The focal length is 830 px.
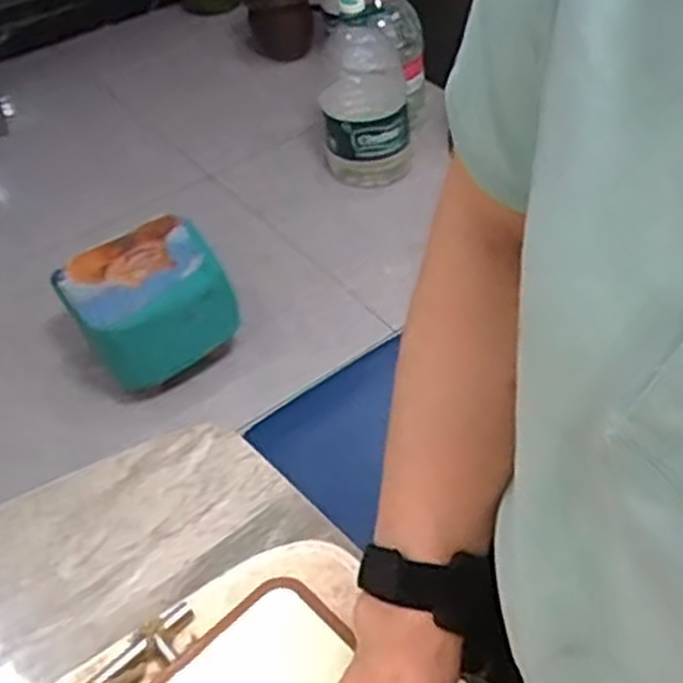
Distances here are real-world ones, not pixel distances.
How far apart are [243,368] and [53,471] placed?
1.231 feet

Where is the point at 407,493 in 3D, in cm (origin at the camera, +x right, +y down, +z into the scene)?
(3.2, 7.2, 39.9)

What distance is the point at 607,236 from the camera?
0.693 ft

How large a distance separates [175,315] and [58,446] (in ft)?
1.061

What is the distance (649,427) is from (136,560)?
0.483 m

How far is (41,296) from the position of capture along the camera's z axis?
179.7cm

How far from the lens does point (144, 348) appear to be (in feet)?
4.901

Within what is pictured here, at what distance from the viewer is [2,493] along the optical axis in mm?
1488

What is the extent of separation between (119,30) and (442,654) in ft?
7.735

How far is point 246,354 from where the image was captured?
1.664 metres

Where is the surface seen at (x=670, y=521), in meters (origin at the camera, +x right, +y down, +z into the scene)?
(0.082, 0.045, 0.202)

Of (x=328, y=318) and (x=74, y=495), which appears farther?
(x=328, y=318)

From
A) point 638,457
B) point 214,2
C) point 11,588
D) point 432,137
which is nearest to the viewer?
point 638,457

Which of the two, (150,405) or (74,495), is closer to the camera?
(74,495)

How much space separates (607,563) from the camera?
23.4 cm

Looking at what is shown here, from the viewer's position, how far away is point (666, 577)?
21.0cm

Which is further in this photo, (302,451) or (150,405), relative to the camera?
(150,405)

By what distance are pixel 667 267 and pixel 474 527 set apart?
22.8cm

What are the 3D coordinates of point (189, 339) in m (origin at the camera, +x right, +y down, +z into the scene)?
(-0.269, -0.006, 1.533)

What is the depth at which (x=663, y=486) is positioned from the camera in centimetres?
20.1

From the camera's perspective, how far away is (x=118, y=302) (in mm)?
1447

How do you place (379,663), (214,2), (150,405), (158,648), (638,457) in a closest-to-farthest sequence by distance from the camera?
(638,457) → (379,663) → (158,648) → (150,405) → (214,2)

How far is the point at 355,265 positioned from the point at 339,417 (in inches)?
33.51
